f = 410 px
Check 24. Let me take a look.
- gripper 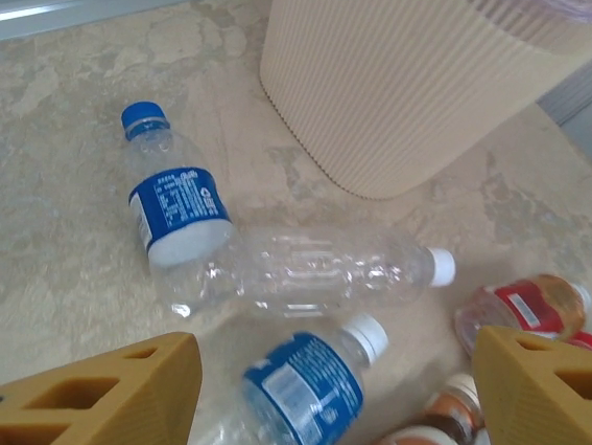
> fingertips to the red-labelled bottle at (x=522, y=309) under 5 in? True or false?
False.
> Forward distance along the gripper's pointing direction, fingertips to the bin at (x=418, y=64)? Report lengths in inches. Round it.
~7 in.
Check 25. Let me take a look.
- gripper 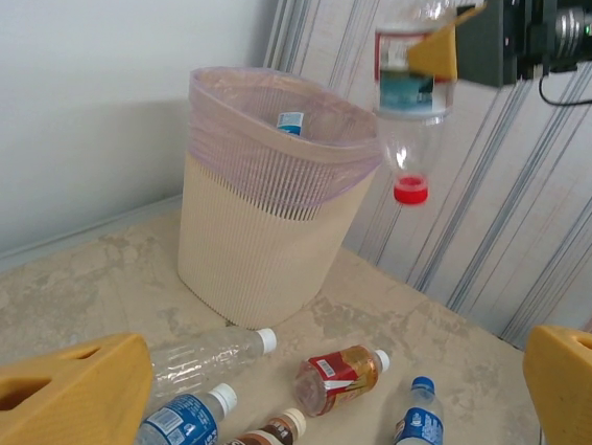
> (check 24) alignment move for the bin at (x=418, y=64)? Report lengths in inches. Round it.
Right: 2 in and up: 1 in.
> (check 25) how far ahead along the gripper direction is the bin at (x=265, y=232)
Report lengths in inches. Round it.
~14 in.
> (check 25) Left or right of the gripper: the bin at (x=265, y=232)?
Left.
